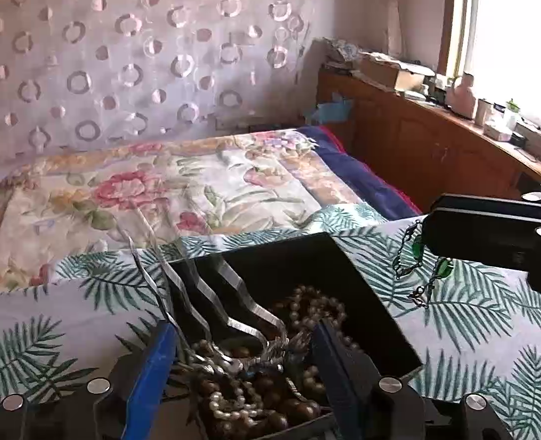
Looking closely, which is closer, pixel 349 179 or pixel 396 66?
pixel 349 179

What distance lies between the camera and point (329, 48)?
6.335 feet

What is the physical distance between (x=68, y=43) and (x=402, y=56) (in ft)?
6.963

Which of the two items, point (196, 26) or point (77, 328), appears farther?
point (196, 26)

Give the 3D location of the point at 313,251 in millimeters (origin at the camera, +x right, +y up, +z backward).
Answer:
(33, -24, -235)

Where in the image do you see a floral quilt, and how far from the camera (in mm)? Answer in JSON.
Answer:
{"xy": [170, 193], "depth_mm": 918}

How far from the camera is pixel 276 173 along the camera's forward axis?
1.083 m

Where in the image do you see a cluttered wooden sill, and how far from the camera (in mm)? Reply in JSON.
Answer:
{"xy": [495, 128], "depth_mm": 1082}

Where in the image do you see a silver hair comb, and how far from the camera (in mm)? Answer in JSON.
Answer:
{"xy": [245, 323], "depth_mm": 198}

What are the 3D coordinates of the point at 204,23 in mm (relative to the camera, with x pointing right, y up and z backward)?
(-370, 1217, -1579)

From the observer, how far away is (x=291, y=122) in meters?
2.130

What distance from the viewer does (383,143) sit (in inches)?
65.83

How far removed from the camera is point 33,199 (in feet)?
2.639

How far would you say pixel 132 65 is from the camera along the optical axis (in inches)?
60.81

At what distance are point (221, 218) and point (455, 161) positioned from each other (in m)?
1.132

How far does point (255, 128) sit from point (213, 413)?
2.087 meters

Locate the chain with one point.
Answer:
[443,268]

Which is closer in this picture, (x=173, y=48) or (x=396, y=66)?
(x=396, y=66)

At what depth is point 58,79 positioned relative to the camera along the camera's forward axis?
4.483ft

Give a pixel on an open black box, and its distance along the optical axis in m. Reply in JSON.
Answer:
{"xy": [350, 268], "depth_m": 0.212}

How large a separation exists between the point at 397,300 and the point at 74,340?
28.2 cm

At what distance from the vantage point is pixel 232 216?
0.837m
